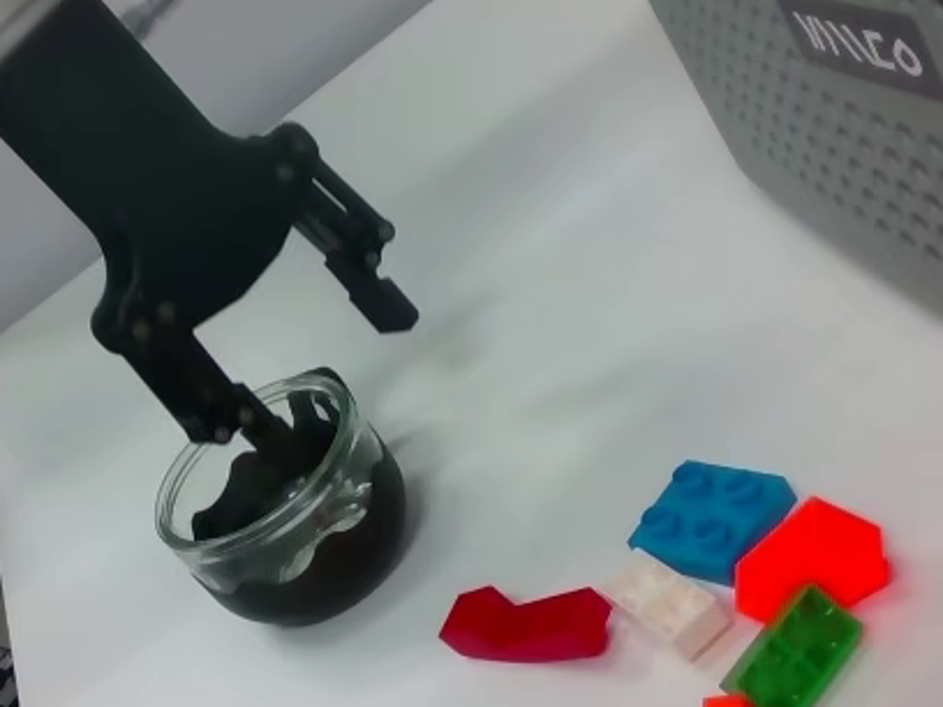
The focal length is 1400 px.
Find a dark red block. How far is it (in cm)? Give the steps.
Location: (562, 627)
Edge pixels: (524, 662), (526, 604)
Apparent size = √((526 - 524)² + (662 - 604)²) = 58 px
Actual size ≈ 1.6 cm
Distance from the camera = focal length · actual size / apparent size = 1400 · 1.6 / 58 = 38.6 cm
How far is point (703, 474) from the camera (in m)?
0.39
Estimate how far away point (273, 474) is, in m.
0.46
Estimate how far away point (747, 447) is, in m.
0.40
